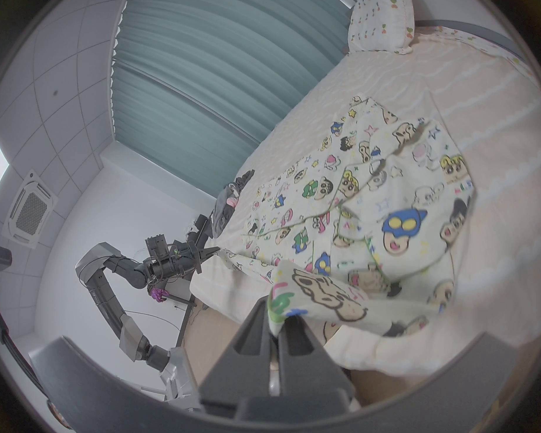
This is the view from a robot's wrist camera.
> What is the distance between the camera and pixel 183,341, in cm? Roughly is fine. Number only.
190
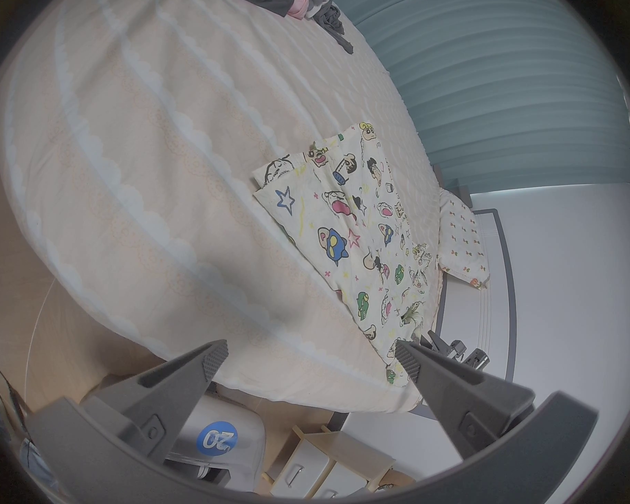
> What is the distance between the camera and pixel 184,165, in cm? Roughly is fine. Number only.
12
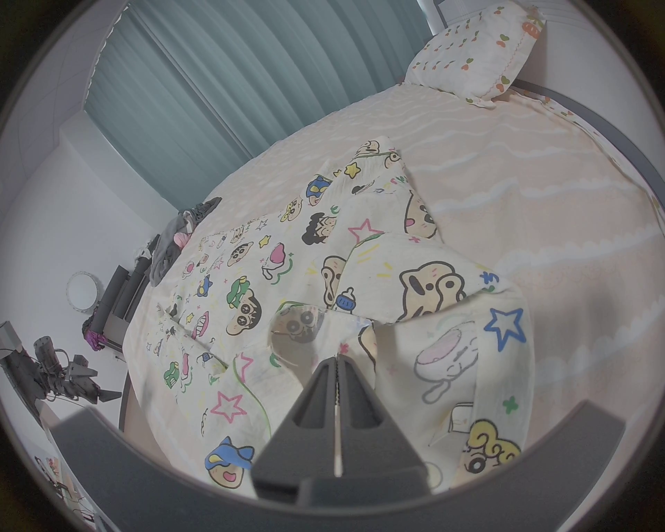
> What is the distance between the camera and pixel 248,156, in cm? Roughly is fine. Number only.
138
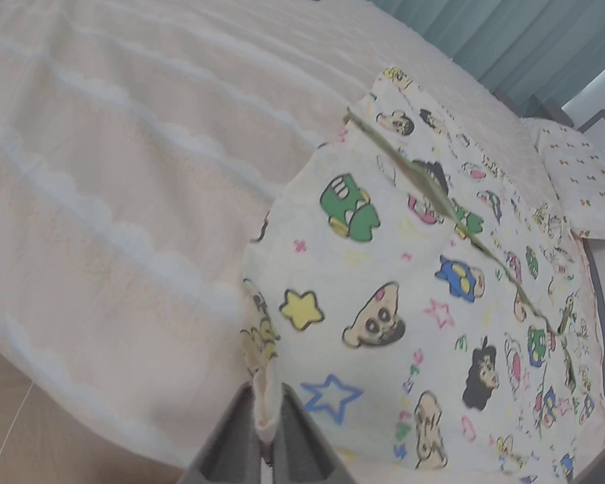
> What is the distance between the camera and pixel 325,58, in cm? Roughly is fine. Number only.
29
